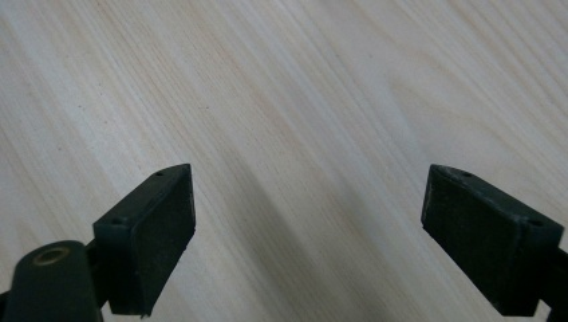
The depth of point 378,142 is 5.4 inches.
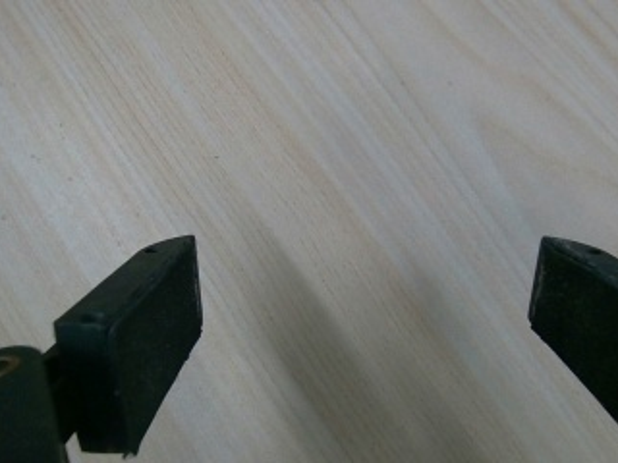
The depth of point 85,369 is 2.5 inches.
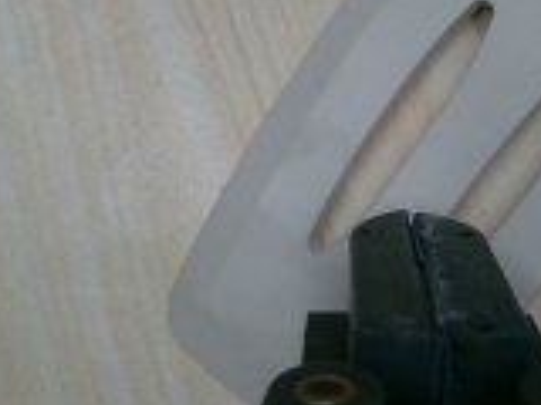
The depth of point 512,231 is 4.4 inches.
